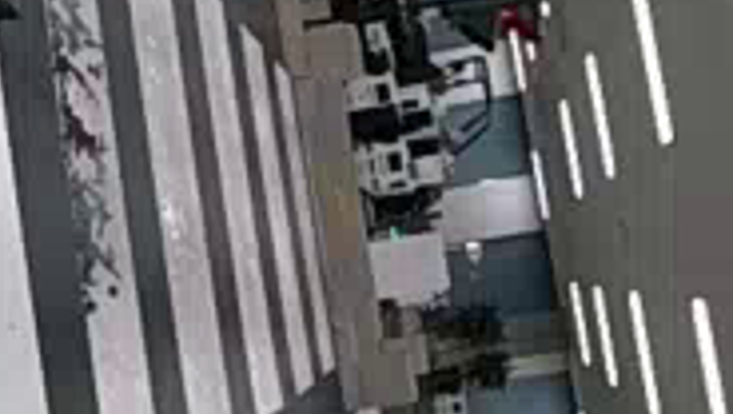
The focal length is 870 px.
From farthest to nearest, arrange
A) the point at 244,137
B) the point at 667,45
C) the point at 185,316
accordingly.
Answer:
the point at 667,45, the point at 244,137, the point at 185,316

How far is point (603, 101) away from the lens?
28.058ft

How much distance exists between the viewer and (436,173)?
10.089 m

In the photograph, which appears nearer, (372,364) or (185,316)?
(185,316)

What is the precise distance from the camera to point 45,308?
2.203 meters

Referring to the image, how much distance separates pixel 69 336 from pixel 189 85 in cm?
180.3

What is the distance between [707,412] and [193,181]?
15.342ft

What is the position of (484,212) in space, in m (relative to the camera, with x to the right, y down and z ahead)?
(1.981, 0.108, 14.949)

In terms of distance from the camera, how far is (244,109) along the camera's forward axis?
4.896 m

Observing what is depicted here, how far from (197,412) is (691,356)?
4745 mm

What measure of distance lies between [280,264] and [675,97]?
3013 millimetres

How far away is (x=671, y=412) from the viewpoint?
301.62 inches

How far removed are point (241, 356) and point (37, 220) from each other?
181.7cm

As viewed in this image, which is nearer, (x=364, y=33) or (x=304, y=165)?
(x=304, y=165)

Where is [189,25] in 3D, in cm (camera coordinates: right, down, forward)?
(-84.0, -85.3, 405.3)

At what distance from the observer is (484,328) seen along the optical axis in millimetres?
14874

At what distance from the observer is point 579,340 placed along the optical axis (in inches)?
514.18

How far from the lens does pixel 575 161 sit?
1065.4cm

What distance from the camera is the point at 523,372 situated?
14716 mm

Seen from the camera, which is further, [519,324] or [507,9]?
[519,324]

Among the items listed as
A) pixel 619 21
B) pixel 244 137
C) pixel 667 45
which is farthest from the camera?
pixel 619 21

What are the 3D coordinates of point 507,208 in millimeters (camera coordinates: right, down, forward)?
(2374, 40, 14873)

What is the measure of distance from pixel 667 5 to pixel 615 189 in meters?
2.996
